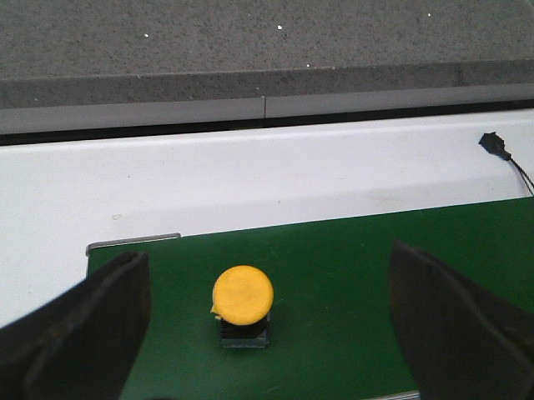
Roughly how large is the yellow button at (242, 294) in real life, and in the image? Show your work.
Physical size ≈ 3.8 cm
Opposite edges: (212, 292), (272, 297)
Size in the image = √((272 - 212)² + (297 - 292)²) = 60 px
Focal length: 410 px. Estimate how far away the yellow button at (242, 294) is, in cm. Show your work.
Distance = focal length · physical size / size in the image = 410 · 3.8 / 60 = 26.0 cm
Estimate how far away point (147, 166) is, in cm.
49.2
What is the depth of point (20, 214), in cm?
44.5
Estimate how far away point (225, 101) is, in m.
0.502
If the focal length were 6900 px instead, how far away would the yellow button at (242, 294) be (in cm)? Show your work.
Distance = focal length · physical size / size in the image = 6900 · 3.8 / 60 = 437.0 cm
